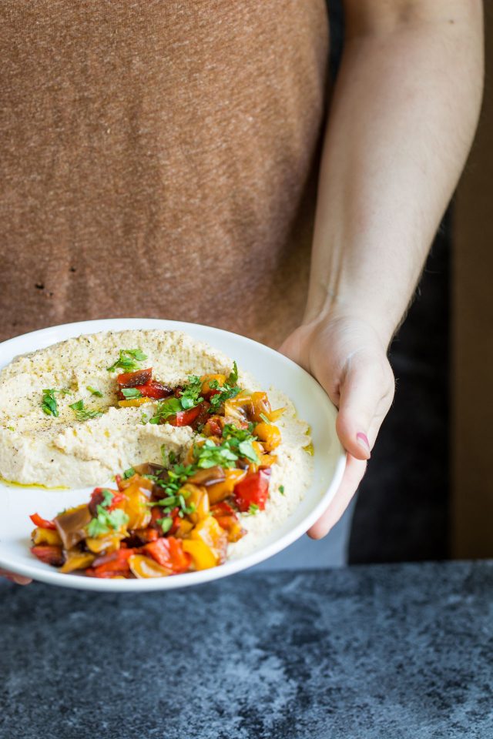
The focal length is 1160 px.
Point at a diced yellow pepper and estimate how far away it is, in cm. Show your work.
Pixel: (212, 537)
Opposite edges: (201, 520), (225, 556)
Size in pixels = √((225 - 201)² + (556 - 520)²) = 43 px
True size ≈ 3.0 cm
Distance from the camera = focal length × true size / size in pixels = 1160 × 3.0 / 43 = 80.9 cm
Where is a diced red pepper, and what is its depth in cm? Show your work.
Pixel: (169, 554)
Opposite edges: (150, 543), (189, 566)
Size in pixels = √((189 - 150)² + (566 - 543)²) = 45 px
True size ≈ 3.0 cm
Distance from the camera = focal length × true size / size in pixels = 1160 × 3.0 / 45 = 77.3 cm
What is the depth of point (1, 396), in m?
0.89
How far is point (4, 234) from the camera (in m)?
1.00
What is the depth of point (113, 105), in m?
0.97
